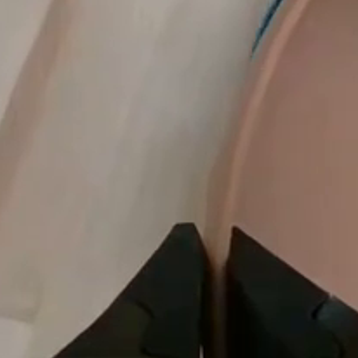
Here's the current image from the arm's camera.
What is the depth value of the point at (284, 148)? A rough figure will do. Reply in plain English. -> From the lens, the point at (284, 148) is about 11 cm away.
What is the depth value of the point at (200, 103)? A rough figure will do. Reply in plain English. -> From the lens, the point at (200, 103) is about 27 cm away.
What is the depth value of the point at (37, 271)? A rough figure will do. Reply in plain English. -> From the lens, the point at (37, 271) is about 23 cm away.
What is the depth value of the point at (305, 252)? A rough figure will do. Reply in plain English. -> From the lens, the point at (305, 252) is about 12 cm away.
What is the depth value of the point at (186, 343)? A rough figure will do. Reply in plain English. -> From the lens, the point at (186, 343) is about 6 cm away.
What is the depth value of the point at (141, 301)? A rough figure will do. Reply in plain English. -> From the lens, the point at (141, 301) is about 7 cm away.
